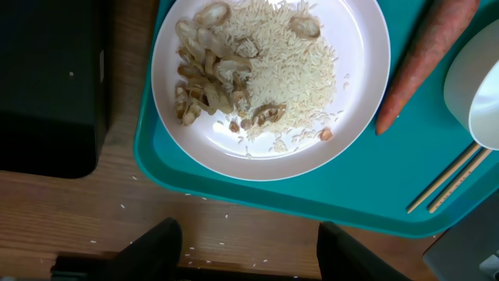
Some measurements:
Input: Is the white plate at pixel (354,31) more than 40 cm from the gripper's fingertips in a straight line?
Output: no
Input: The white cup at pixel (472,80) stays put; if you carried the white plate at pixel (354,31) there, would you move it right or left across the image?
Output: right
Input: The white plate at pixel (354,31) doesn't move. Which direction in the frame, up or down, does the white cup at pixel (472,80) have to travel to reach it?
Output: up
